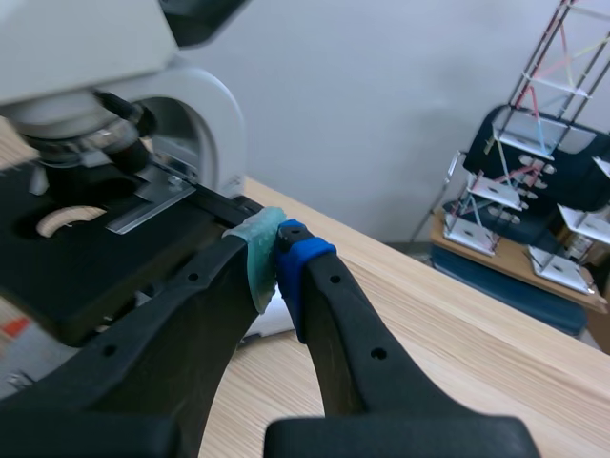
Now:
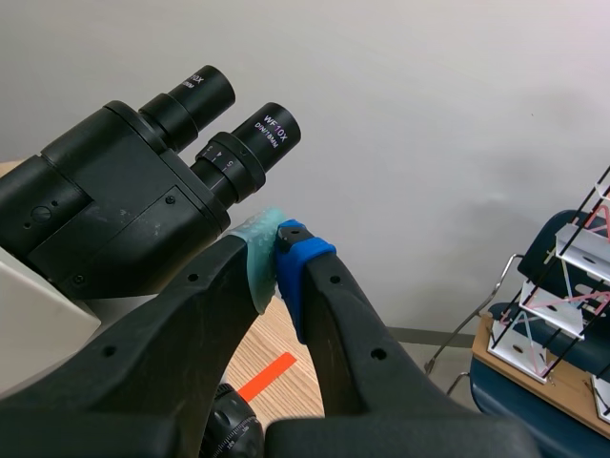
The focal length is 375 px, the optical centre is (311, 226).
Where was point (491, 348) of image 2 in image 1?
[446, 234]
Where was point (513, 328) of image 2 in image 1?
[463, 217]
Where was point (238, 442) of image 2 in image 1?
hidden
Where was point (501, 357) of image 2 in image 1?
[456, 240]
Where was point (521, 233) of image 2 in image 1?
[463, 136]
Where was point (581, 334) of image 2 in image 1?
[519, 207]
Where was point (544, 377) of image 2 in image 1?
[492, 250]
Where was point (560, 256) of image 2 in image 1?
[498, 139]
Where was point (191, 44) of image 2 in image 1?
out of view
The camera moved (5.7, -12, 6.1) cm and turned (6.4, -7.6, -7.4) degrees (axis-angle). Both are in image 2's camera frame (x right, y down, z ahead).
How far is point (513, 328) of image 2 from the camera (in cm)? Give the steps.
Match in image 1: (463, 217)
Lens distortion: small
Without the rotation = (463, 217) rotated by (-6.4, 7.6, 7.4) degrees = (523, 284)
Disparity in y = 284 - 328 = -44 px
Pixels from centre = 284 - 226 = 58 px
Depth = (focal length × move down - pixels from centre × move ahead) / disparity = (375 × (-12) - 58 × 6.1) / (-44) = (-4500 - 353.8) / (-44) = -4853.8 / (-44) = 110.3 cm
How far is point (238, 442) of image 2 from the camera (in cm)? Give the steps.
Match in image 1: hidden, so can't triangulate
Depth ≈ 27.7 cm
